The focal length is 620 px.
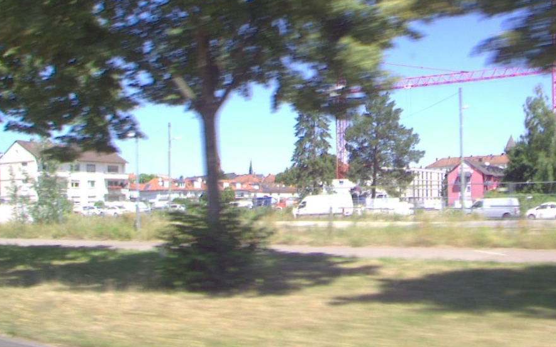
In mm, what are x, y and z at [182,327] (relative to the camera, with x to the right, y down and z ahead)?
(-1114, 1754, 7380)

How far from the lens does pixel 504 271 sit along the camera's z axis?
11.8m

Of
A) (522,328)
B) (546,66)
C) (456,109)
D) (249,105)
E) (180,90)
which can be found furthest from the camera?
(456,109)

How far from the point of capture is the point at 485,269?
1198 centimetres

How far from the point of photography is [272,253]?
19.7 metres

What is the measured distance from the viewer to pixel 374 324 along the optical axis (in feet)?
24.0

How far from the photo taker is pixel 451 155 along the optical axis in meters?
43.4

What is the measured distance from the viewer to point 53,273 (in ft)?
53.0

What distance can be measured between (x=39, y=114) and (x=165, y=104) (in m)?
3.36

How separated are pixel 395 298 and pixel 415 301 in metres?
0.34

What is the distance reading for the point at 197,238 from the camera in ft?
40.5

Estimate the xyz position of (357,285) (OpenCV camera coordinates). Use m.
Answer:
(1.54, 2.07, 11.68)

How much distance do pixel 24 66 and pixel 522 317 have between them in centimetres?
1133

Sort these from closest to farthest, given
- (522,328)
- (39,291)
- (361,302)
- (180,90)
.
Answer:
(522,328) → (361,302) → (39,291) → (180,90)

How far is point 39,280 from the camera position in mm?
14522

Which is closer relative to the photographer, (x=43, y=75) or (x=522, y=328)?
(x=522, y=328)

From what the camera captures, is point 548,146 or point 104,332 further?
point 548,146

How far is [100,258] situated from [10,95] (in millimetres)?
6341

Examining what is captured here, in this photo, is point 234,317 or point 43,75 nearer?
point 234,317

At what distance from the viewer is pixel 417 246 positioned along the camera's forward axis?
62.7ft

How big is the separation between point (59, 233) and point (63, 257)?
11.7 meters

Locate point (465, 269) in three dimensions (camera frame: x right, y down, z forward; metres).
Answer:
(3.99, 1.96, 12.67)

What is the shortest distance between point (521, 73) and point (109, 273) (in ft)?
36.9
